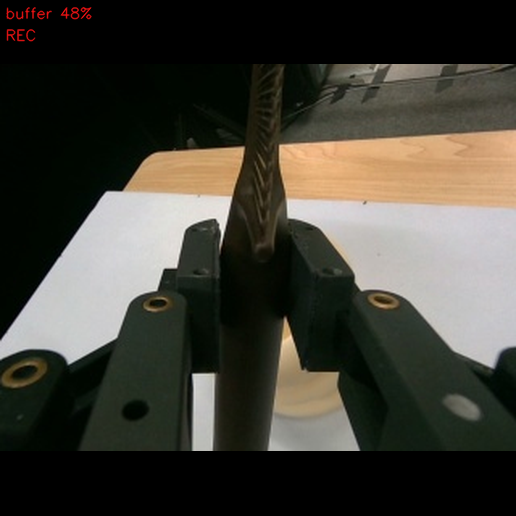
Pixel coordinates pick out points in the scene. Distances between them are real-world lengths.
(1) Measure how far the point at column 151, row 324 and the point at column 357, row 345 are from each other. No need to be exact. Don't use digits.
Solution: Forty-two millimetres
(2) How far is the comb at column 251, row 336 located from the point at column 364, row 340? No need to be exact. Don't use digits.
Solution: Thirty-four millimetres
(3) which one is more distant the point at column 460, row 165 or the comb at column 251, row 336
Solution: The point at column 460, row 165
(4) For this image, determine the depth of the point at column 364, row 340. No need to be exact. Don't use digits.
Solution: Sixty-eight millimetres
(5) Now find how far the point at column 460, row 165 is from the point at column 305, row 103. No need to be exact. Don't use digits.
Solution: One thousand three hundred eighty-eight millimetres
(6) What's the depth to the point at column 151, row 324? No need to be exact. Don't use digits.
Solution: Sixty-six millimetres
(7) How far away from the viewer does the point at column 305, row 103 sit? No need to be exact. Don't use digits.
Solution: One thousand five hundred eighty millimetres
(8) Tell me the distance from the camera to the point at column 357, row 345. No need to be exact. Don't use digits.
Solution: Seventy-four millimetres
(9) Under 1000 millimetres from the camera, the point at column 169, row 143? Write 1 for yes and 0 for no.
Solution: 0
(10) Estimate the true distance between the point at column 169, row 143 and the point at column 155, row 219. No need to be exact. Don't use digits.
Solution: Nine hundred eighty millimetres
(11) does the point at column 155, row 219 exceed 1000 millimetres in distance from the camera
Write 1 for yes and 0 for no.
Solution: 0
